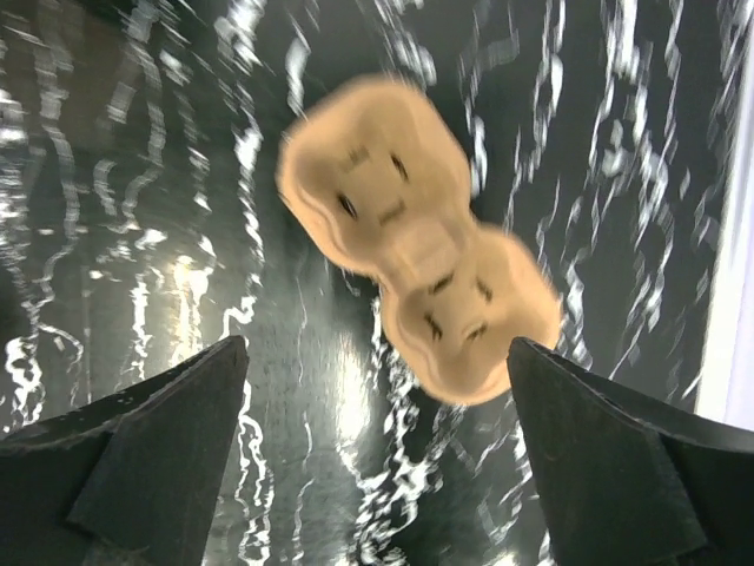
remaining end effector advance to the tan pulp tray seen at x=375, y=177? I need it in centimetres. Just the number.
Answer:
18.7
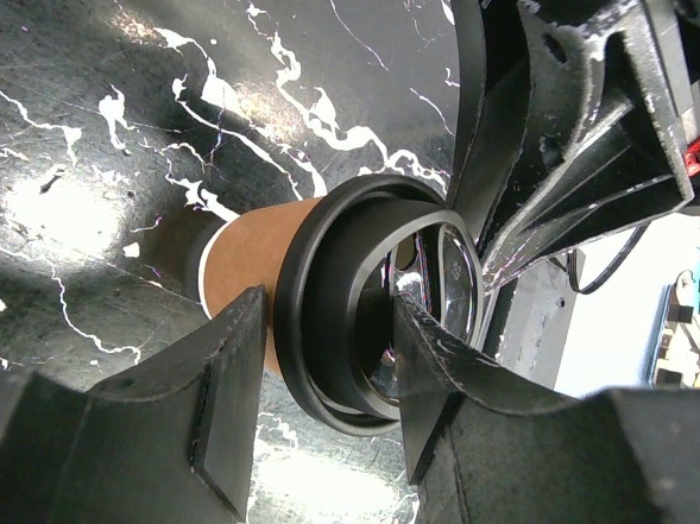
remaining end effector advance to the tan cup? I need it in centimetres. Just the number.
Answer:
2.2
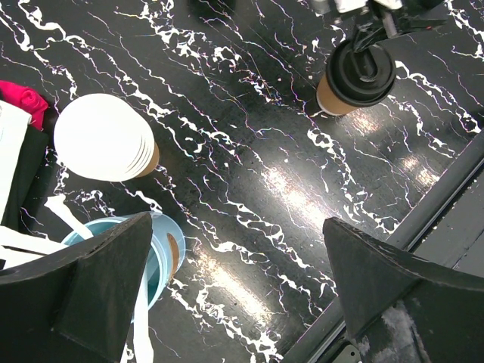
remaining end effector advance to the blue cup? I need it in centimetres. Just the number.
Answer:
9.0
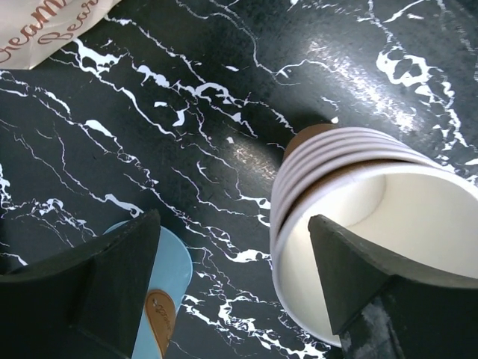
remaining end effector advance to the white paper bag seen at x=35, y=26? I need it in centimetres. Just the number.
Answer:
11.8
